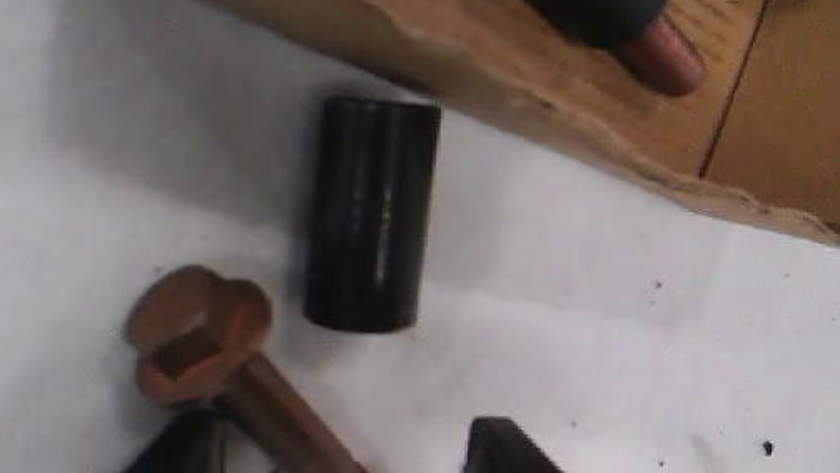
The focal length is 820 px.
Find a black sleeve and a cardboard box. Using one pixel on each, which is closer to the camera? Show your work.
Black sleeve: pixel (371, 213), depth ≈ 11.6 cm
Cardboard box: pixel (354, 4), depth ≈ 8.3 cm
Comparison: 8.3 < 11.6
Answer: cardboard box
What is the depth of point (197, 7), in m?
0.110
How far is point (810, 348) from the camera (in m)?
0.231
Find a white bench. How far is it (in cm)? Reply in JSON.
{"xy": [5, 221], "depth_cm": 10.2}
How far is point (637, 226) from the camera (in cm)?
17.5
